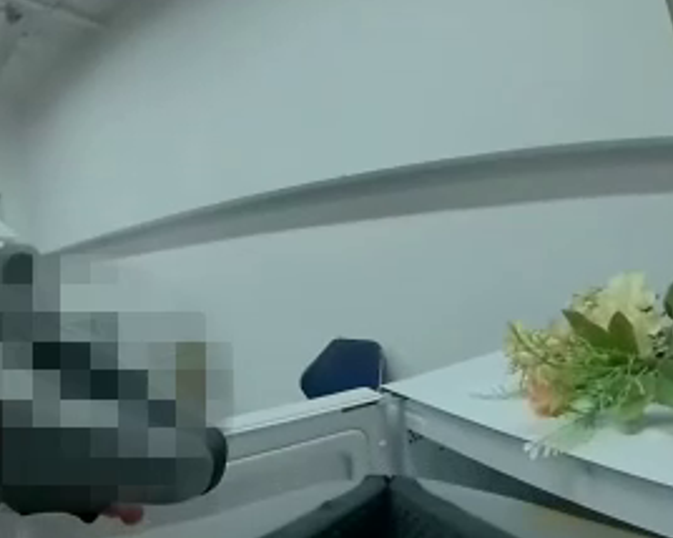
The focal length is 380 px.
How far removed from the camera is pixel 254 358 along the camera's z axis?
1834 mm

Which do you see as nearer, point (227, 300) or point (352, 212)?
point (352, 212)

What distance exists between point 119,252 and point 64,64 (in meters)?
1.776

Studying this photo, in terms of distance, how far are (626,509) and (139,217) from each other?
90.85 inches

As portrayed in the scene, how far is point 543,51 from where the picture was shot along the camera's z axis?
1046 millimetres

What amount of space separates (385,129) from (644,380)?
1291 mm

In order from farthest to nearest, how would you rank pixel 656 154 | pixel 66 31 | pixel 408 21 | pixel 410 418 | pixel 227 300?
pixel 66 31 > pixel 227 300 > pixel 408 21 > pixel 656 154 > pixel 410 418

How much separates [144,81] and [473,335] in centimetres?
221.3

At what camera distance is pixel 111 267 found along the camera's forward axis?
243.5cm

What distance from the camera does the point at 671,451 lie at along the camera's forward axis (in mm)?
142

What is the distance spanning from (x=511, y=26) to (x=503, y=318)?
1028 mm

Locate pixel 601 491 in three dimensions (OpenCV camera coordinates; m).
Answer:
(0.138, 0.119, 0.153)

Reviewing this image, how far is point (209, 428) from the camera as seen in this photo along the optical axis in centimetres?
13.5

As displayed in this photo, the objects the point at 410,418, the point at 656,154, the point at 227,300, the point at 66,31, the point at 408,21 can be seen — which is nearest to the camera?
the point at 410,418

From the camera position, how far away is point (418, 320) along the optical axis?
1.430 meters

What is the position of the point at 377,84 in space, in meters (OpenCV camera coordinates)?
(0.142, -0.689, 1.335)

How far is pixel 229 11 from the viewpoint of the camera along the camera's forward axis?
169.0 centimetres

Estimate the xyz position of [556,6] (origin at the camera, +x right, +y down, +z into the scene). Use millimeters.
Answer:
(709, -901, 1009)

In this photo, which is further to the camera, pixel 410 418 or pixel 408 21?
pixel 408 21

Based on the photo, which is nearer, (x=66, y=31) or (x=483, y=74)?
(x=483, y=74)

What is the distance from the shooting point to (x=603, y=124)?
96.8cm

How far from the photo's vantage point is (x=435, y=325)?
1396 millimetres

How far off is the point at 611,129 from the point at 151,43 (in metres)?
2.362
